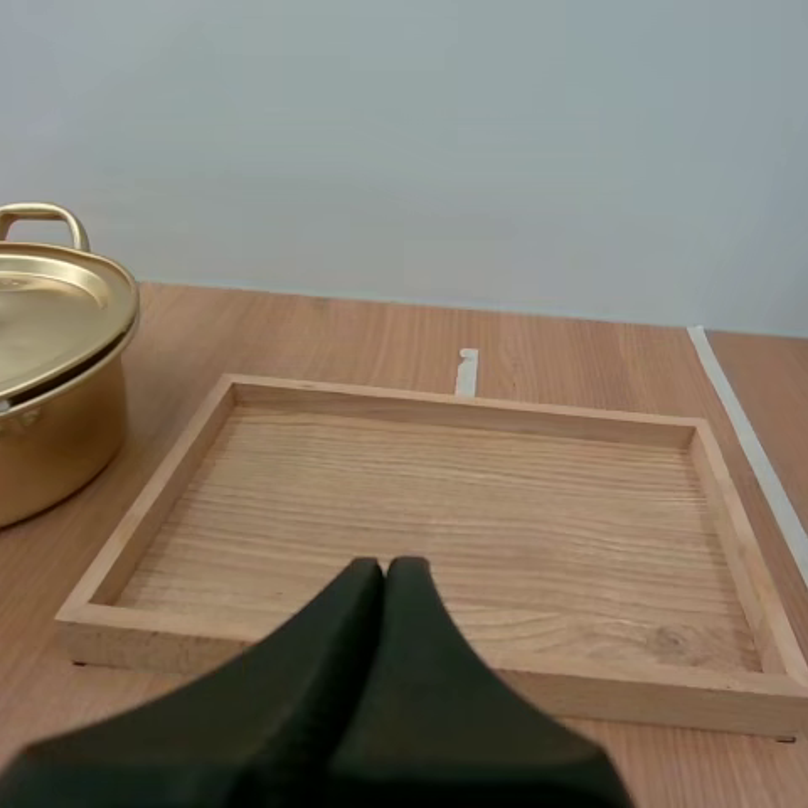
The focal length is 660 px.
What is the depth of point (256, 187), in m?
0.436
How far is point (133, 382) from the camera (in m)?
0.378
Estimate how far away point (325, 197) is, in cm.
43.7
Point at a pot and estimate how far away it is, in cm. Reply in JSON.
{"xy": [26, 324], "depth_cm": 28.3}
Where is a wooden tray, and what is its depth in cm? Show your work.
Pixel: (586, 542)
Edge pixels: (125, 518), (771, 581)
Size in the image = √((771 − 125)² + (581 − 518)²) = 649 px
True size ≈ 25.8 cm
Distance from the camera = focal length × true size / size in the image = 660 × 25.8 / 649 = 26.2 cm
